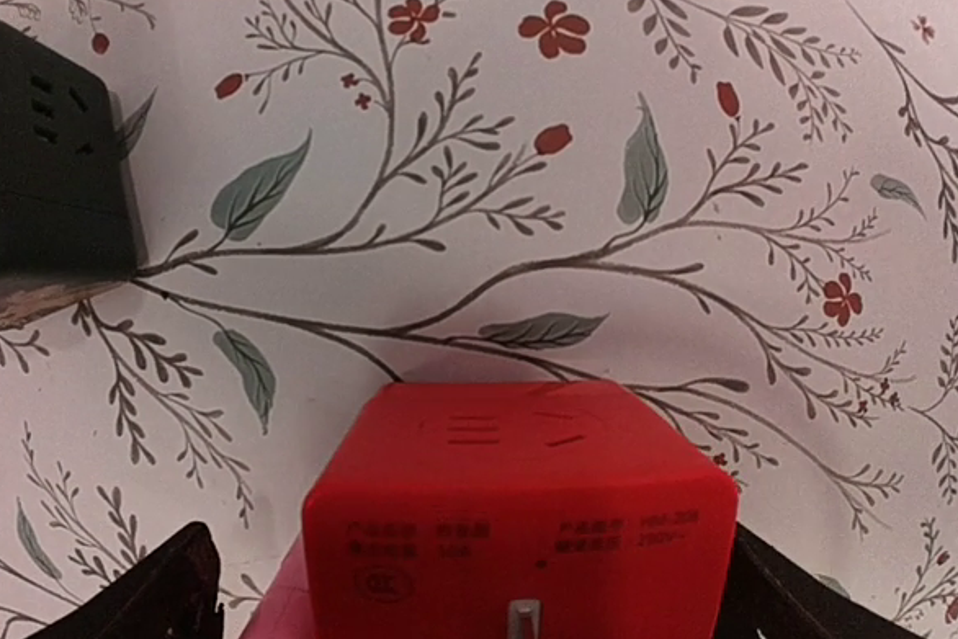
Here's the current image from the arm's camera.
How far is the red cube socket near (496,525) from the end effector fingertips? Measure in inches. 1.4
